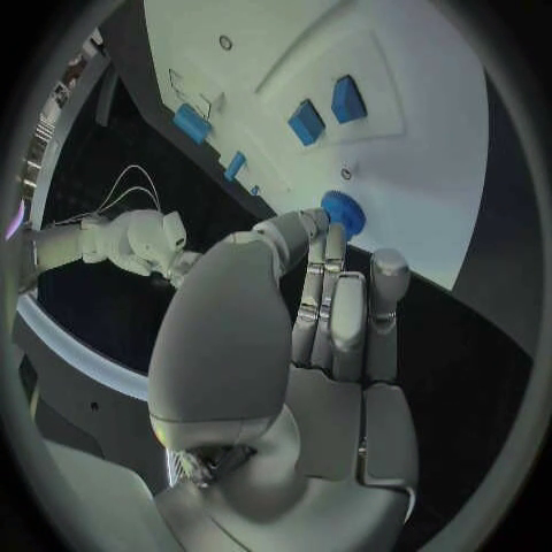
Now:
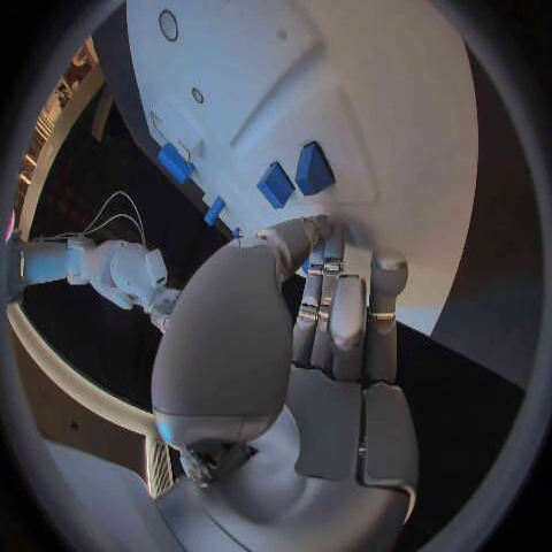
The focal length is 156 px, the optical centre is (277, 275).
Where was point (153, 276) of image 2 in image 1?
[172, 239]
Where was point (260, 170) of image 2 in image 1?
[288, 112]
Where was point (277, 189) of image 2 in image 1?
[309, 123]
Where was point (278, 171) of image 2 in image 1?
[309, 108]
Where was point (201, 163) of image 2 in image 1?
[220, 120]
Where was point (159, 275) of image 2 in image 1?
[178, 237]
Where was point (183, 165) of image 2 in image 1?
[200, 123]
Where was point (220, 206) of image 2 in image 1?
[239, 162]
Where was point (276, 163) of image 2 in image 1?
[307, 101]
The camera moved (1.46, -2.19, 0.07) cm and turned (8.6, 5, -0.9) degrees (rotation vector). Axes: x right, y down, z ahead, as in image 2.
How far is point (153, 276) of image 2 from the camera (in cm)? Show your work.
In image 1: (172, 239)
Lens distortion: too large to triangulate
Depth ≈ 21.4 cm
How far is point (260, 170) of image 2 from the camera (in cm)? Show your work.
In image 1: (288, 112)
Lens distortion: too large to triangulate
Depth ≈ 11.6 cm
